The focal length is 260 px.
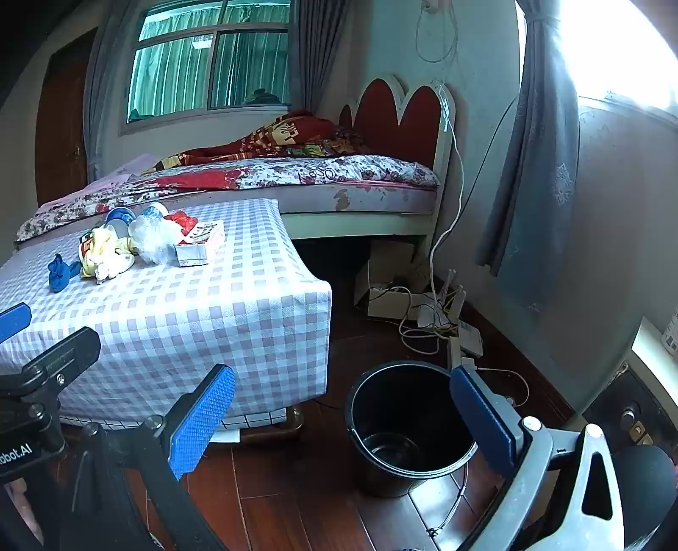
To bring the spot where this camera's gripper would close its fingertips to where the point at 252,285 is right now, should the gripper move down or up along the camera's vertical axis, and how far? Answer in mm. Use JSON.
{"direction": "up", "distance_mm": 44}

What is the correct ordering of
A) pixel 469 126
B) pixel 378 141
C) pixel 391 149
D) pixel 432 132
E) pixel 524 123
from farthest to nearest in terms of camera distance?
1. pixel 378 141
2. pixel 391 149
3. pixel 432 132
4. pixel 469 126
5. pixel 524 123

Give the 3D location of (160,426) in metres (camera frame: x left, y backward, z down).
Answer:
(0.059, -0.062, 0.044)

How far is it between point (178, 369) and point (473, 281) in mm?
1001

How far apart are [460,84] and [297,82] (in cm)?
147.8

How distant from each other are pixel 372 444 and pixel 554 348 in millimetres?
625

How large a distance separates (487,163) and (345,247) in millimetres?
765

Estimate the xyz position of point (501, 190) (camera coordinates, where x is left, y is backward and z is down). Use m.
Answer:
(-0.445, -0.584, -0.282)

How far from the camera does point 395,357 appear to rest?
81.5 cm

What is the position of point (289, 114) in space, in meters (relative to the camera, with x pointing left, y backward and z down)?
(0.387, -1.593, -1.321)

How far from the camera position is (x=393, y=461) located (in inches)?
20.08

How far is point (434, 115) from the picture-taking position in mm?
890

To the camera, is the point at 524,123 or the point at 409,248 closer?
the point at 524,123

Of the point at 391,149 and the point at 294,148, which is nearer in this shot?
the point at 391,149

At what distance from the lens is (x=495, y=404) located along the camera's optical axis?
72mm

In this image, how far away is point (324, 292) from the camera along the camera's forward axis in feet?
1.042

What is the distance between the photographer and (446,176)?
0.977m

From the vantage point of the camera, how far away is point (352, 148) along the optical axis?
1457 mm

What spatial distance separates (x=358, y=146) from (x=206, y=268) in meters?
1.481

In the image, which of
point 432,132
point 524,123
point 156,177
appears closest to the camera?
point 524,123

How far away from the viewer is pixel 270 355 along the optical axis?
337mm

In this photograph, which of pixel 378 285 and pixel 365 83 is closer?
pixel 378 285

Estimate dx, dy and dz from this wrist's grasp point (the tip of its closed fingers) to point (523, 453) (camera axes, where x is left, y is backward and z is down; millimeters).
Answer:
(-52, 78, 11)

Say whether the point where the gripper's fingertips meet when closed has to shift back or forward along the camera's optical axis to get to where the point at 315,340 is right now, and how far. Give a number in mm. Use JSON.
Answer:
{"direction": "forward", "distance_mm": 220}

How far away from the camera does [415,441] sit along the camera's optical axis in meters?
0.535

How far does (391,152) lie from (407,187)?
477 mm

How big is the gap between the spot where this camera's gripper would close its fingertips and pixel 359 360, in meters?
0.689
